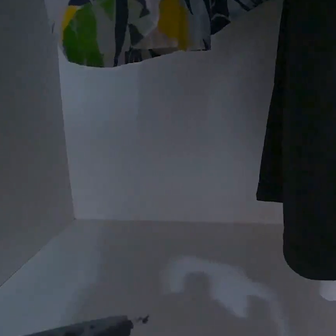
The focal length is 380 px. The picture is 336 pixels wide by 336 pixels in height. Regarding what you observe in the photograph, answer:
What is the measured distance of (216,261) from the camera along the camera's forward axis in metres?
0.597

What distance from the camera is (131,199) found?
2.530 feet

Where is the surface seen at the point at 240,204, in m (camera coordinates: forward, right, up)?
(0.732, 0.136, -0.069)

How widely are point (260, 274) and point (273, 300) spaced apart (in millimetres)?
71

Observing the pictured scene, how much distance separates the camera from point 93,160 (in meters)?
0.765

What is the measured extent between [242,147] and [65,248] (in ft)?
1.188

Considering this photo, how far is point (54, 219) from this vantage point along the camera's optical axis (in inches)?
28.51

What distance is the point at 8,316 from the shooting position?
48.7 centimetres

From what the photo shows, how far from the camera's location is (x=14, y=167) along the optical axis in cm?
61.5

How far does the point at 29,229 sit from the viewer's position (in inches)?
25.48

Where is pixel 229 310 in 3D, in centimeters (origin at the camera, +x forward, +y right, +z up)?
(46.1, 7.3, -18.1)

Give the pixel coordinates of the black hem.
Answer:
[321, 211]

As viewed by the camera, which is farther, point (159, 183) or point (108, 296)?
point (159, 183)

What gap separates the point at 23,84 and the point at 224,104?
0.329m

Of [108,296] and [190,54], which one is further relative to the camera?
[190,54]

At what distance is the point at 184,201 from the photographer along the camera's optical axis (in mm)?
752

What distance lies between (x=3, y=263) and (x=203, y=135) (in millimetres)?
391

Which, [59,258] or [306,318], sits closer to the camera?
[306,318]
